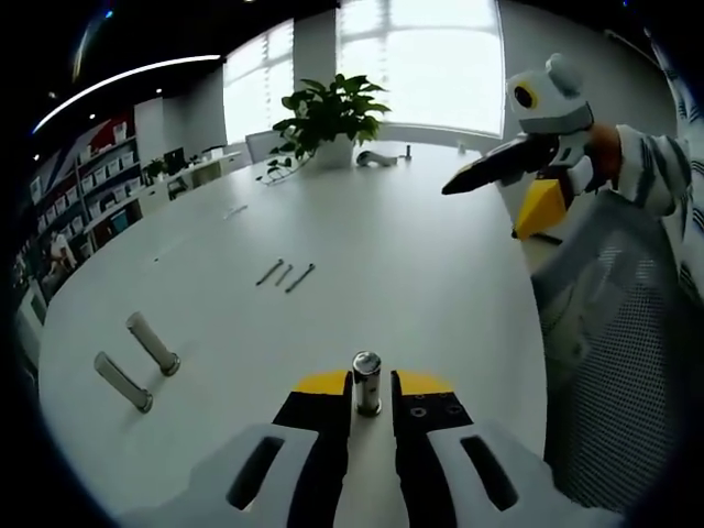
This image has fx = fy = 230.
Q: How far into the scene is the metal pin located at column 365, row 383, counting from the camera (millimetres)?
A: Estimated at 107 millimetres.
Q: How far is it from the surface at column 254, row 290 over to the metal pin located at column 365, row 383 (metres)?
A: Somewhere around 0.188 metres.
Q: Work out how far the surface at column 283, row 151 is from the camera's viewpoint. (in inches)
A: Its depth is about 25.6 inches.
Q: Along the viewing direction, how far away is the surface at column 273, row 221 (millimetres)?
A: Close to 397 millimetres.
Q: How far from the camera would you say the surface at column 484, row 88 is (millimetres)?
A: Maybe 1513 millimetres.
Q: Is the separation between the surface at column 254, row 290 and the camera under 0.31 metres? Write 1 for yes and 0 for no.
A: 1
